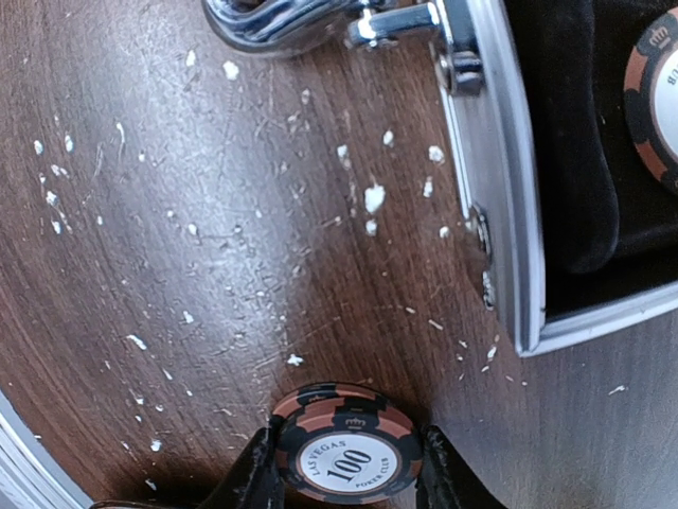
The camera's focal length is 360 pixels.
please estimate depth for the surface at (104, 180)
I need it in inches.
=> Approx. 2.9 in.
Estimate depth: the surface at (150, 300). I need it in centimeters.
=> Approx. 8.4 cm.
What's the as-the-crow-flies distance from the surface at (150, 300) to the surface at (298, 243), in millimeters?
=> Approx. 43 mm.
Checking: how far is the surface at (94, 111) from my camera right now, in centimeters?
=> Approx. 6.8 cm.
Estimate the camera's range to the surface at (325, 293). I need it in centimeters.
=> Approx. 8.0 cm.
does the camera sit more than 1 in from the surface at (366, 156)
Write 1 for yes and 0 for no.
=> 1
